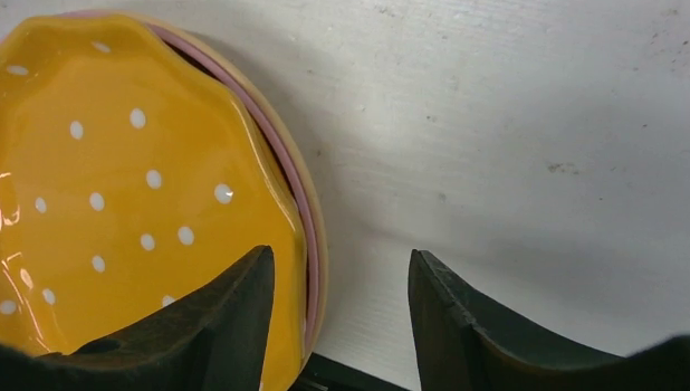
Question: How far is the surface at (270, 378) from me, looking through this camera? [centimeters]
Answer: Estimated at 18.2 cm.

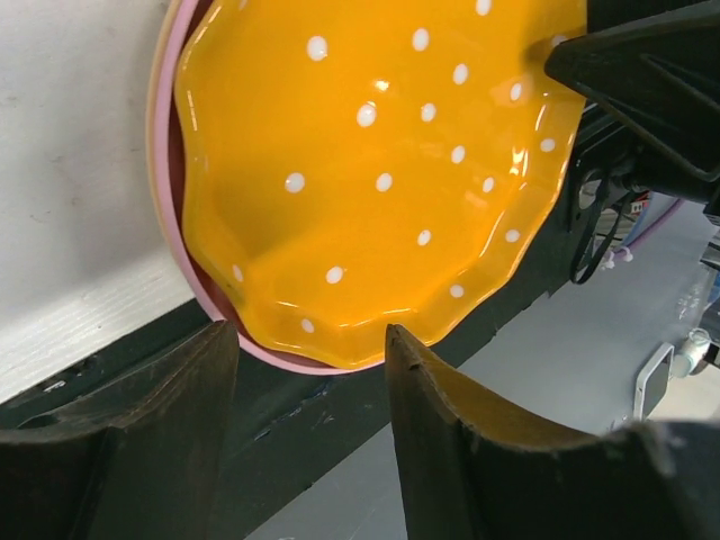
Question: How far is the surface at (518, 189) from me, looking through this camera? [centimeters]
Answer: Estimated at 25.7 cm.

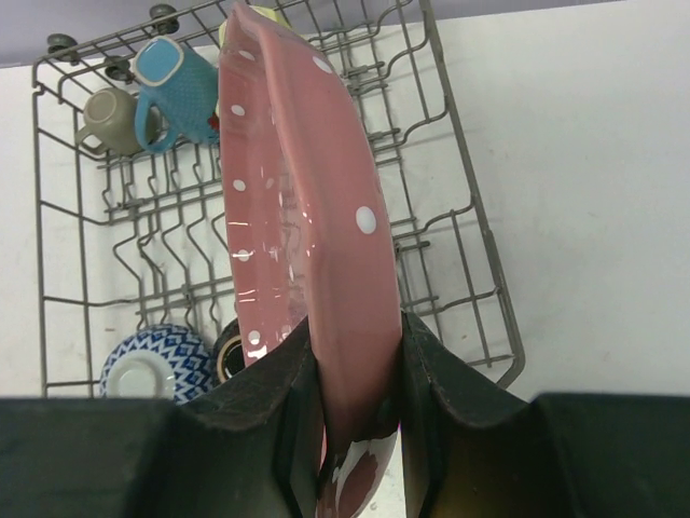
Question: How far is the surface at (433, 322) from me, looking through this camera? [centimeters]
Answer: Estimated at 46.9 cm.

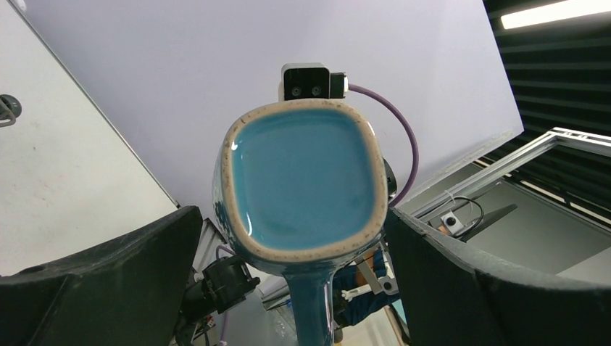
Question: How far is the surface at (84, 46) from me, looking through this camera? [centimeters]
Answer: Estimated at 69.7 cm.

